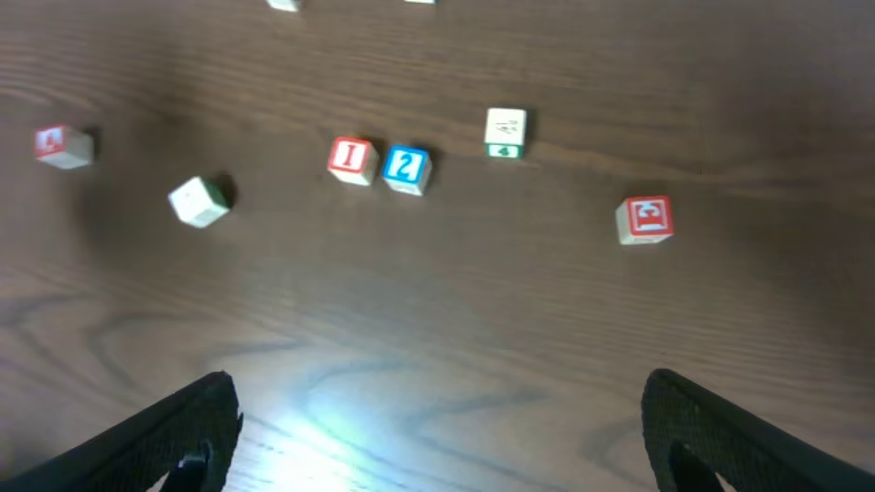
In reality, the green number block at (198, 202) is 4 cm wide.
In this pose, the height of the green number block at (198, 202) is 3 cm.
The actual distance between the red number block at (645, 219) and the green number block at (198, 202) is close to 36 cm.
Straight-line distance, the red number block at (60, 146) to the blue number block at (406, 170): 33 cm.
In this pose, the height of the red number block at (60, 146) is 3 cm.
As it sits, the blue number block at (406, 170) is 3 cm tall.
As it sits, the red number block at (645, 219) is 3 cm tall.
